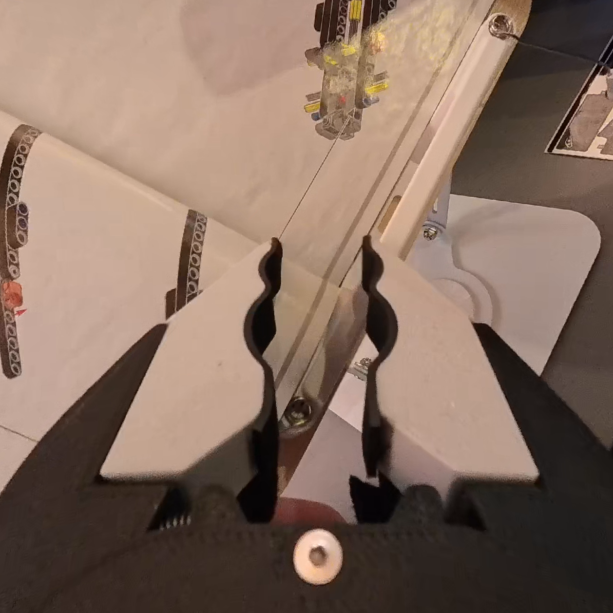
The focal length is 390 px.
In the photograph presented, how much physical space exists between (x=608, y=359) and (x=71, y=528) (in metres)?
0.292

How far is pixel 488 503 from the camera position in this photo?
5.9 centimetres

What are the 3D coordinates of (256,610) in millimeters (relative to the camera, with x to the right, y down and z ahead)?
(-6, 34, 47)

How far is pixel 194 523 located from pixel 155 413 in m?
0.023

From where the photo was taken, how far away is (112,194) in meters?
0.145

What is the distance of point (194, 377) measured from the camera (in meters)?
0.081

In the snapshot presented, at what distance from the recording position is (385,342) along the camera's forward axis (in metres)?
0.103

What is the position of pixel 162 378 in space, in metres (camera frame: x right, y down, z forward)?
(-0.029, 0.014, 0.081)

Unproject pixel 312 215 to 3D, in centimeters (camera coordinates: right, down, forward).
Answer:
(0.3, -3.9, 16.6)

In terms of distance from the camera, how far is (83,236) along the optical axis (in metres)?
0.144

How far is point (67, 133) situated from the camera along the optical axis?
0.162m

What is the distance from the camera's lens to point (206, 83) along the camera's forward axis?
0.168 meters

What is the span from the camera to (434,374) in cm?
8.0

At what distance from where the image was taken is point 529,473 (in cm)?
6.3
